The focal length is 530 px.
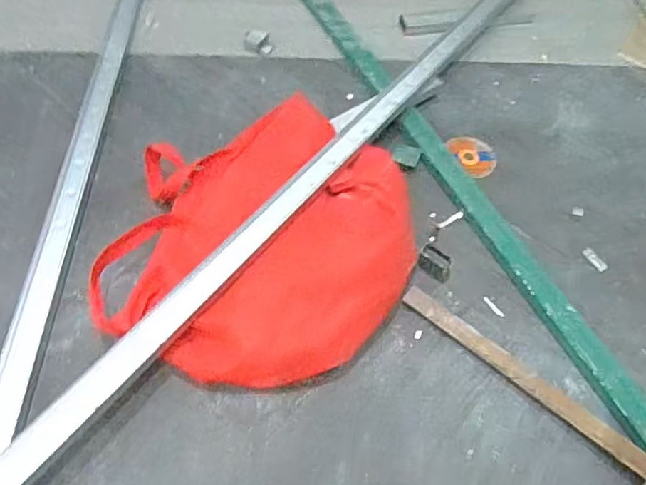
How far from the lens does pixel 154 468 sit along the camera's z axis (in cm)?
55.4

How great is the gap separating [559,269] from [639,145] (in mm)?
302

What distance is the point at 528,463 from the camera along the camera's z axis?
1.910ft

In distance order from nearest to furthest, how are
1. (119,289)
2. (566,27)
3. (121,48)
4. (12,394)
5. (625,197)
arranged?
(12,394) < (119,289) < (625,197) < (121,48) < (566,27)

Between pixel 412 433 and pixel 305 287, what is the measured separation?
0.661 feet

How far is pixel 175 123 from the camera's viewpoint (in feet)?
2.707

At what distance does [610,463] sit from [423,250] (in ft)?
1.034

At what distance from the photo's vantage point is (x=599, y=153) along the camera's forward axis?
33.01 inches

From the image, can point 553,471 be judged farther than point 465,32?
No

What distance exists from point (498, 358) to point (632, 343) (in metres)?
0.192

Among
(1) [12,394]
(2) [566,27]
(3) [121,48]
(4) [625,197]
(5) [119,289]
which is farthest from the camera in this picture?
(2) [566,27]

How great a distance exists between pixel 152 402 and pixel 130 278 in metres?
0.171

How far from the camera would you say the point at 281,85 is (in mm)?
893

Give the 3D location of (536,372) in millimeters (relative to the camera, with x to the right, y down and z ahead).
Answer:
(261, 159, 646)

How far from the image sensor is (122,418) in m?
0.577

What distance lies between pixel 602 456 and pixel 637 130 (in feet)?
1.839

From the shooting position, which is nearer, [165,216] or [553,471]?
[553,471]

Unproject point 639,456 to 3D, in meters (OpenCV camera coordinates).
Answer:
(0.337, 0.228, 0.561)

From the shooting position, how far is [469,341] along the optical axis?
0.632 metres

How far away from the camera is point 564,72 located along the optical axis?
95.3 cm

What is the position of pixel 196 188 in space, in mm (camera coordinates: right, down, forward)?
(-166, -71, 702)

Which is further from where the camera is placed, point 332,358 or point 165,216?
point 165,216

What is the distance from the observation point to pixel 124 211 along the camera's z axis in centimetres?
74.4
